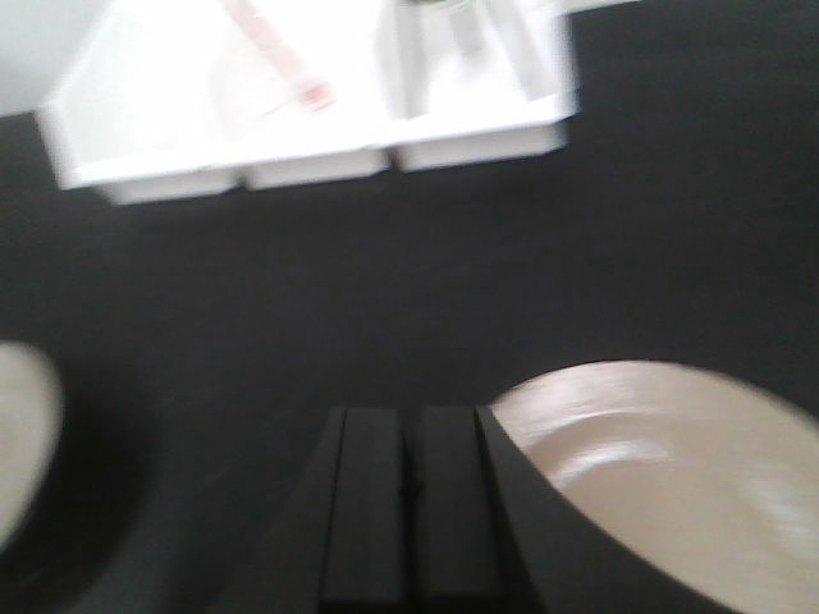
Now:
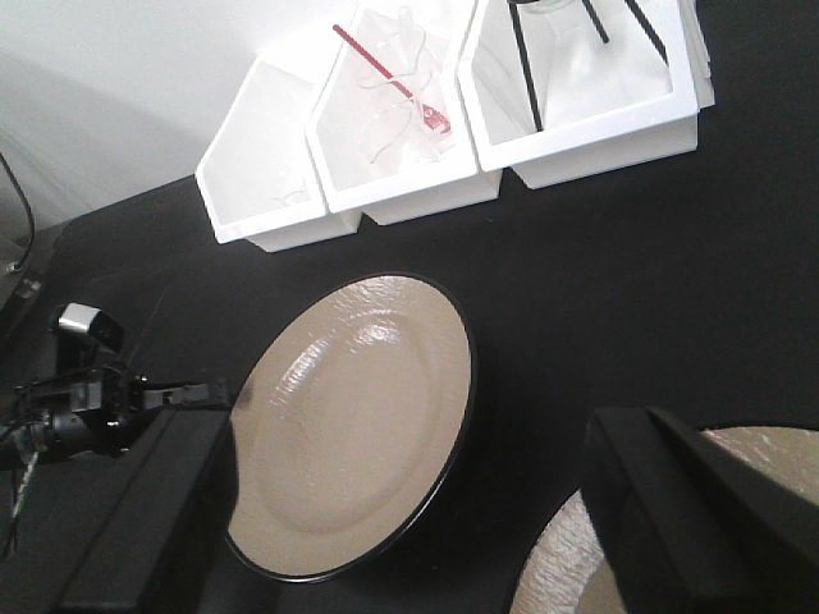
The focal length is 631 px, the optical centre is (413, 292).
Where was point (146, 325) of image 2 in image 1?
out of view
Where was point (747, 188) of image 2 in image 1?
[592, 189]
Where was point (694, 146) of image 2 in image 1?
[556, 148]
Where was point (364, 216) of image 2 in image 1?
[238, 176]
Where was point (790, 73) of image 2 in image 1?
[626, 100]
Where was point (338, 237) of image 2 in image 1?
[203, 197]
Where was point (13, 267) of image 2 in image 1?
out of view
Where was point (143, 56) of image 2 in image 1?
out of view
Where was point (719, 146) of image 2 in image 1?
[571, 152]
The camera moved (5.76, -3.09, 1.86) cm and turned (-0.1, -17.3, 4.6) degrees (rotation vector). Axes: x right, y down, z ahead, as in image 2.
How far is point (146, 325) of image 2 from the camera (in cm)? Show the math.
Match in image 1: out of view, so can't triangulate
Estimated depth ≈ 76.6 cm
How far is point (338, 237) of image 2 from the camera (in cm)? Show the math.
Match in image 1: (203, 197)
Lens distortion: small
Corrected for the turn = (203, 197) rotated by (0.1, 17.3, -4.6) degrees = (394, 210)
Parallax in x = 394 - 338 = 56 px
Pixels from centre = 394 - 413 = -19 px
Depth = (focal length * move right - pixels from centre * move ahead) / parallax = (631 * 5.76 - (-19) * 1.86) / 56 = (3634.56 - (-35.34)) / 56 = 3669.9 / 56 = 65.5 cm
